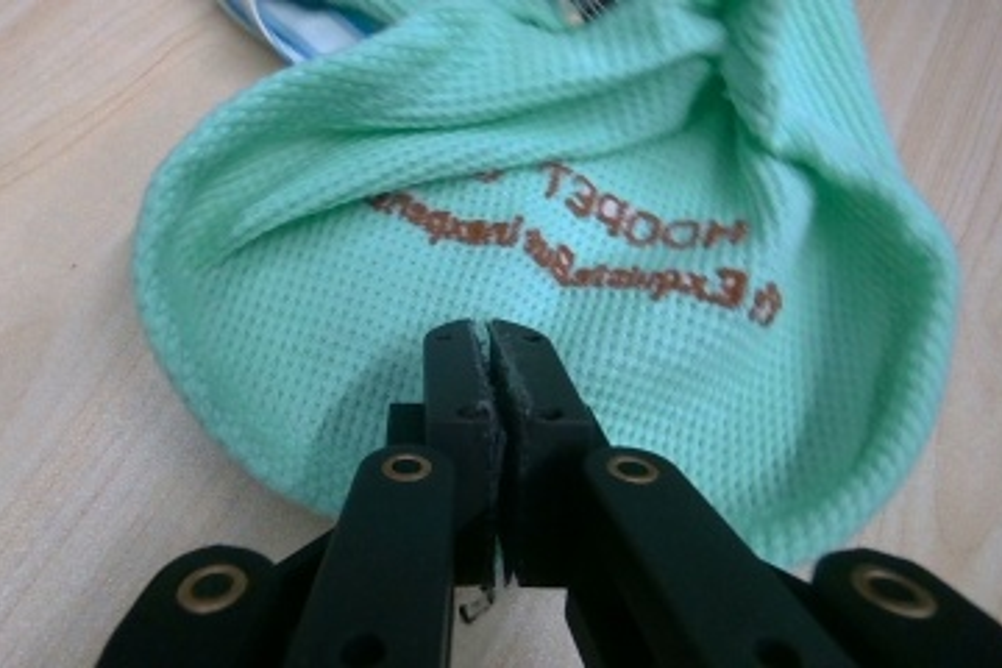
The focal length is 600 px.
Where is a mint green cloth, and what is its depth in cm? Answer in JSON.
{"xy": [619, 182], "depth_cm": 11.1}
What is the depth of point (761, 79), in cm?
11.8
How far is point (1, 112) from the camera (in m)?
0.12
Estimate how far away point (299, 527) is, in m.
0.09
